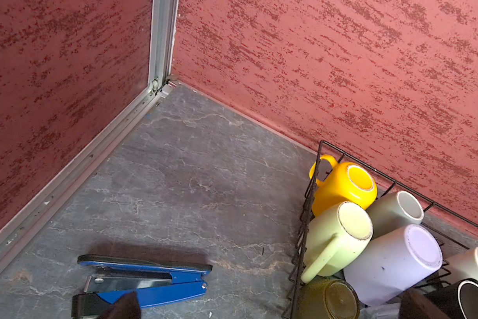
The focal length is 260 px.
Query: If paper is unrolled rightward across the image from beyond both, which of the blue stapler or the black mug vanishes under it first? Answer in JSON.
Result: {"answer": "the blue stapler"}
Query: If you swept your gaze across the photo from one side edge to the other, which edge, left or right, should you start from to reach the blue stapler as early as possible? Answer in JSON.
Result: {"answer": "left"}
